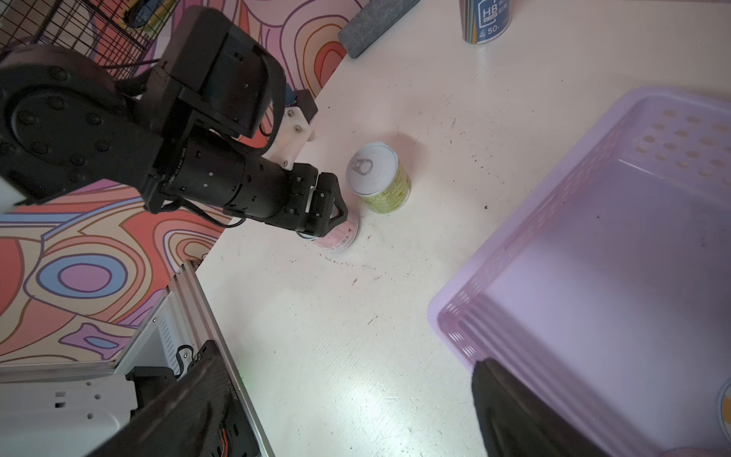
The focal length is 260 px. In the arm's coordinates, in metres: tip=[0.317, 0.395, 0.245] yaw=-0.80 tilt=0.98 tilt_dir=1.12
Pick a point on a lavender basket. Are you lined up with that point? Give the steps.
Lavender basket: at (592, 244)
Going straight down, the gripper lands at: (448, 361)
Error right in the picture ≈ 0.154 m
Error up in the picture ≈ 0.101 m
Picture right, in the arm's axes = (cos(yaw), sin(yaw)) = (cos(-0.80), sin(-0.80)) = (0.697, -0.717)
Picture up, in the arm's axes = (-sin(yaw), cos(yaw)) = (0.717, 0.697)
Move = error right * picture right + error up * picture up = 0.154 * (0.697, -0.717) + 0.101 * (0.717, 0.697) = (0.180, -0.040) m
Target = tip + move = (0.317, 0.395) + (0.180, -0.040) = (0.497, 0.355) m
Distance to move = sqrt(0.180^2 + (-0.040)^2) = 0.184 m
Lined up (within 0.02 m)? 0.184 >= 0.02, so no
